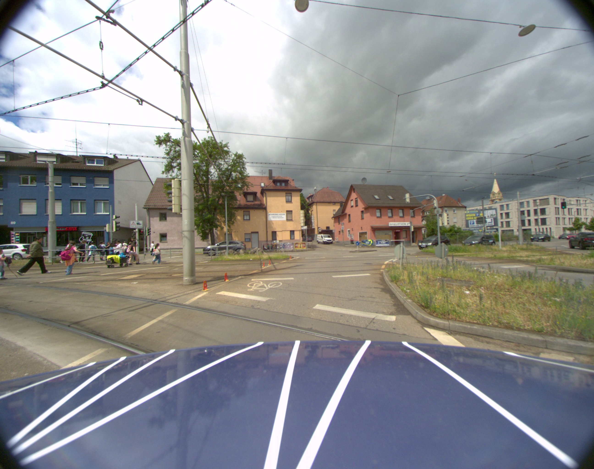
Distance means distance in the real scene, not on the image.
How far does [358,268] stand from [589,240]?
77.4 ft

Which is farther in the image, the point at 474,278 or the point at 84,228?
the point at 84,228

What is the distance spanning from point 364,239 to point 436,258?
24.2 m

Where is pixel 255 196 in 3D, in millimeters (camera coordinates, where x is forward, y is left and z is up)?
(29255, 6020, 5612)

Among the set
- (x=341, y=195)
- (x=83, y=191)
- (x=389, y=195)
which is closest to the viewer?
(x=83, y=191)

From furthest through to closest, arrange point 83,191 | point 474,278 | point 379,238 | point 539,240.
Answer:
1. point 539,240
2. point 379,238
3. point 83,191
4. point 474,278

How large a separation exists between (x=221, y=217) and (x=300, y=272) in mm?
21061

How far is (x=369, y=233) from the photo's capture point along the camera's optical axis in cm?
3308

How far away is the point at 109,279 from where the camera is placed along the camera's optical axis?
8.68 m

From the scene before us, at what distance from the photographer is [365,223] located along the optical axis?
3420 centimetres

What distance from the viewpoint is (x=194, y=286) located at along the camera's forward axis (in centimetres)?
682

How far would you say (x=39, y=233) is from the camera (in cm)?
2309

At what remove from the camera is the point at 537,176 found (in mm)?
11902

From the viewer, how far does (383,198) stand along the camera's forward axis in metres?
34.8

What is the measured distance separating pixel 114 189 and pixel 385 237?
37.4 meters

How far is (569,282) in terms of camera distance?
7.16 meters

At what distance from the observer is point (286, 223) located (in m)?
29.6

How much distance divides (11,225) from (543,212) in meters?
125

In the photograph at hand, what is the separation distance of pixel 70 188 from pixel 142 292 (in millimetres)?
28257

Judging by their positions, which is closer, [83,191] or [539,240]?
[83,191]

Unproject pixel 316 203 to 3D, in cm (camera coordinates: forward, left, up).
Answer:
(5739, -510, 921)

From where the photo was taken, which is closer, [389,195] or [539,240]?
[389,195]

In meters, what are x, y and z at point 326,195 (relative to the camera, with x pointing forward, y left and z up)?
(59.01, -8.11, 11.65)
